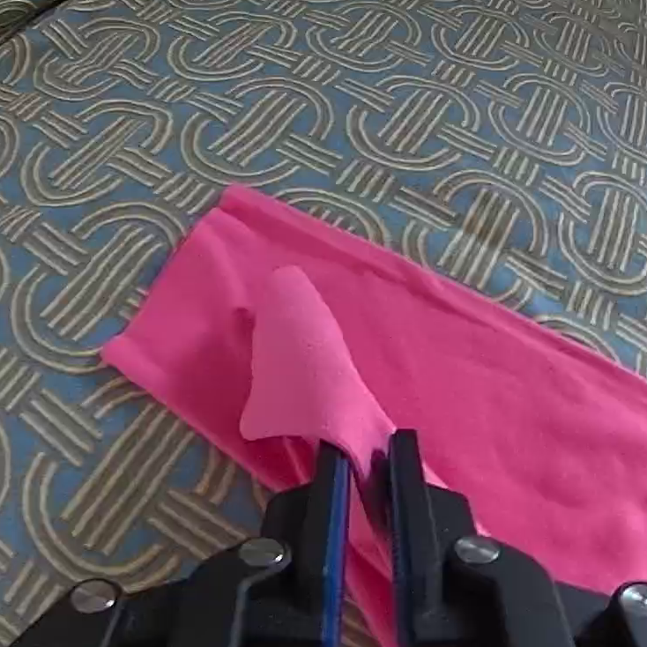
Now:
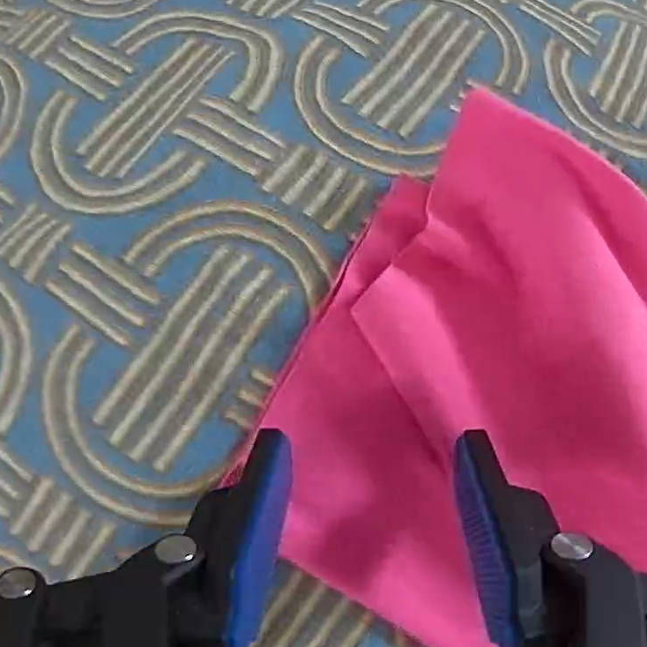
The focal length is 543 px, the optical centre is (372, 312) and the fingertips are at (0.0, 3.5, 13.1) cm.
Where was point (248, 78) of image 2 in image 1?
[152, 135]
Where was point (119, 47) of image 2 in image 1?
[78, 118]
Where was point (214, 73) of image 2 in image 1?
[132, 135]
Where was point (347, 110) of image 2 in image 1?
[210, 153]
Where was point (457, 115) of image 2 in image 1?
[279, 155]
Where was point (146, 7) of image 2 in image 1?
[97, 95]
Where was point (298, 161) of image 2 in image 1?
[176, 180]
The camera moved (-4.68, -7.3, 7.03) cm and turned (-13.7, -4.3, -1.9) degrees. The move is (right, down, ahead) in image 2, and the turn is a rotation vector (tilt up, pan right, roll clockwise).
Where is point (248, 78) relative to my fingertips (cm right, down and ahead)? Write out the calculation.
In image 1: (152, 135)
Lens distortion: too large to triangulate
Estimated depth ≈ 14.1 cm
Right of the camera ≈ -3.5 cm
Down from the camera ≈ -6.7 cm
From the fingertips = (right, down, depth) - fingertips = (-3.5, -6.7, 14.1) - (0.0, 3.5, 13.1) = (-3.5, -10.2, 1.0) cm
Is that point where the fingertips would close? no
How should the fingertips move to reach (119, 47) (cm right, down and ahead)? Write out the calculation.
In image 1: (78, 118)
Lens distortion: too large to triangulate
Estimated depth ≈ 13.9 cm
Right of the camera ≈ -7.8 cm
Down from the camera ≈ -8.1 cm
From the fingertips = (right, down, depth) - fingertips = (-7.8, -8.1, 13.9) - (0.0, 3.5, 13.1) = (-7.8, -11.6, 0.8) cm
Is that point where the fingertips would close? no
